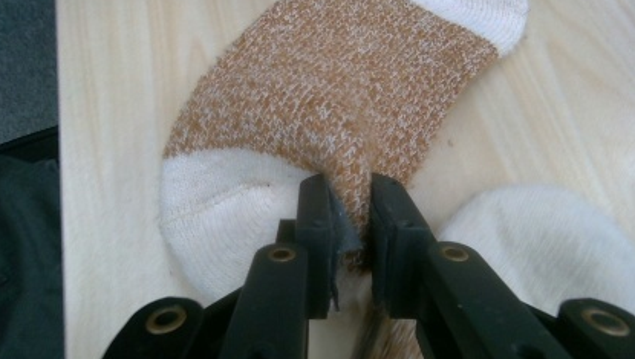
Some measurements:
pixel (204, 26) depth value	17.0 cm
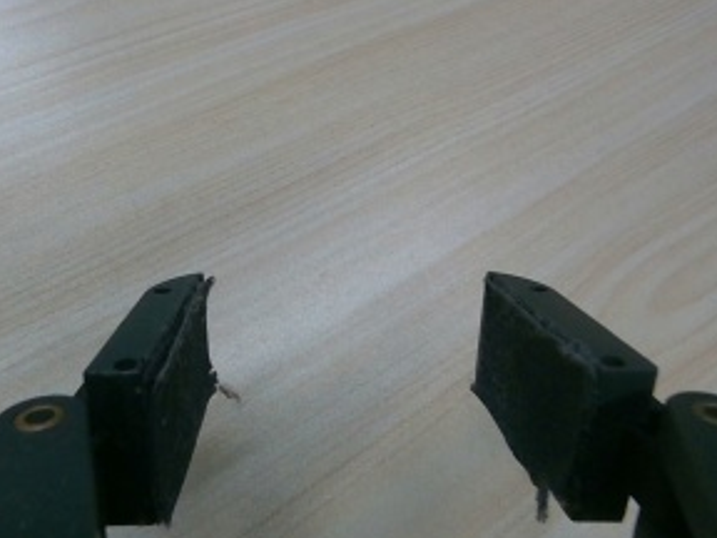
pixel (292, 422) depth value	12.0 cm
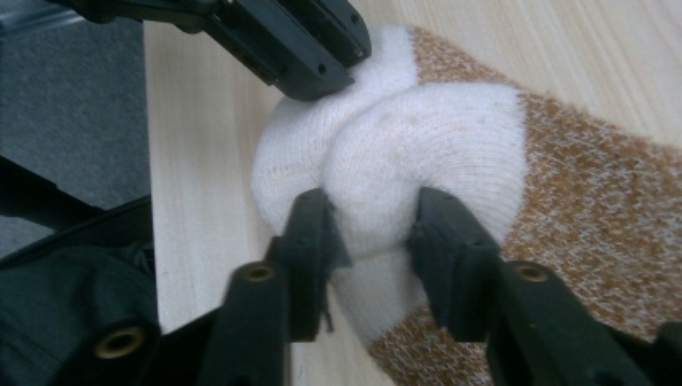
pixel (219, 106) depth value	17.4 cm
